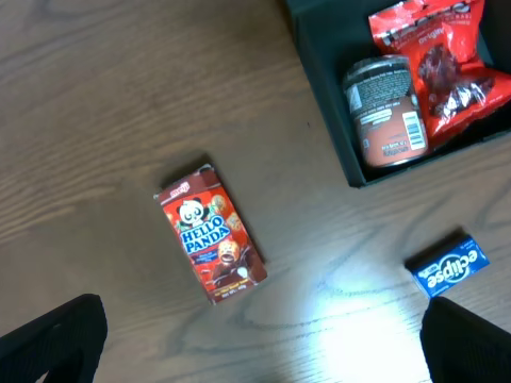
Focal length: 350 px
Should a person facing the camera turn left to look at the blue Eclipse gum pack?
yes

Should a centred tool travel towards or away from the right side of the frame to grab the blue Eclipse gum pack?
towards

